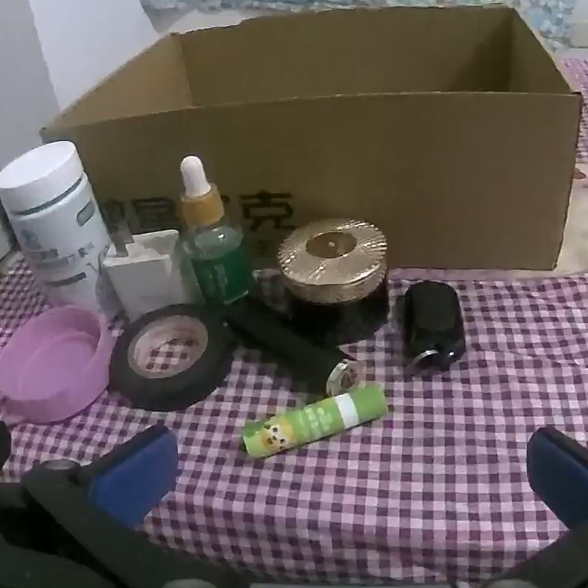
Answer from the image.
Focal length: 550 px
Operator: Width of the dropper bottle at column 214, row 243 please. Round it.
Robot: Best guess: 3 cm.
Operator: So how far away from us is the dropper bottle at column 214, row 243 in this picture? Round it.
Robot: 30 cm, roughly.
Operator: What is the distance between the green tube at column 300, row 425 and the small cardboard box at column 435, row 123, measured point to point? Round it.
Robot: Just about 17 cm.
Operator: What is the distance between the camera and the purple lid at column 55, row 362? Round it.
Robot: Its depth is about 32 cm.
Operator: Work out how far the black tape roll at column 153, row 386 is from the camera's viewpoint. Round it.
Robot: 29 cm or so.
